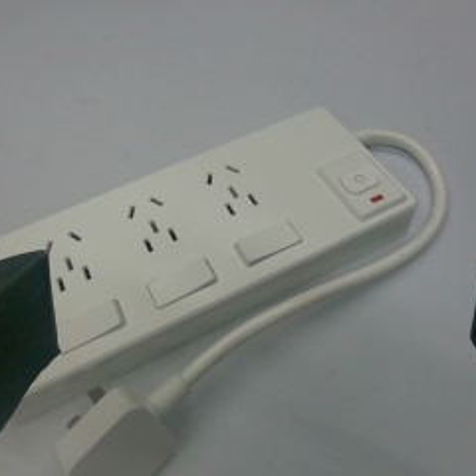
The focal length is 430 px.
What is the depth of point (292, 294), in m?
0.21
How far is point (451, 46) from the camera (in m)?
0.31
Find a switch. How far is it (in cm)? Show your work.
Position in the image: (264, 242)
Edges: (241, 255), (294, 229)
Span in the image = √((294 − 241)² + (255 − 229)²) = 59 px
Real span ≈ 2.9 cm
Distance = focal length × real span / span in the image = 430 × 2.9 / 59 = 21.1 cm
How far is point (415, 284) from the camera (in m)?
0.21
